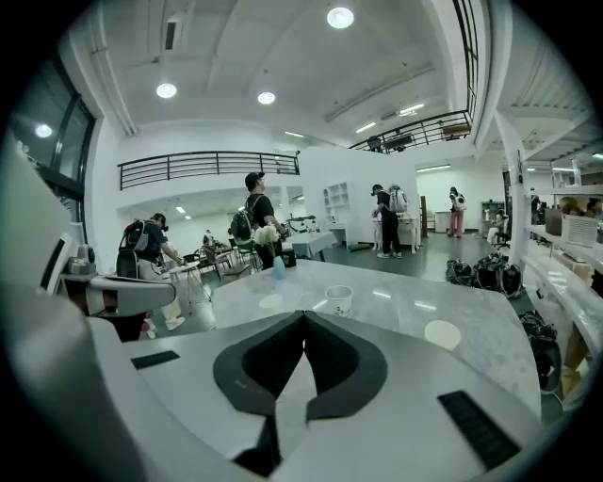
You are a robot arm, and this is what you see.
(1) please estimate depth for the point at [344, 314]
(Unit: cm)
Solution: about 36.0cm
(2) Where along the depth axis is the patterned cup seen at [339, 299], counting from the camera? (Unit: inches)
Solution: about 13.6in
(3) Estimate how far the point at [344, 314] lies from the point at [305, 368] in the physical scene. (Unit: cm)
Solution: about 17.1cm
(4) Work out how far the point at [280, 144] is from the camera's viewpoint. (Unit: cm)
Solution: about 496.3cm
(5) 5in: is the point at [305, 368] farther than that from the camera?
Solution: yes
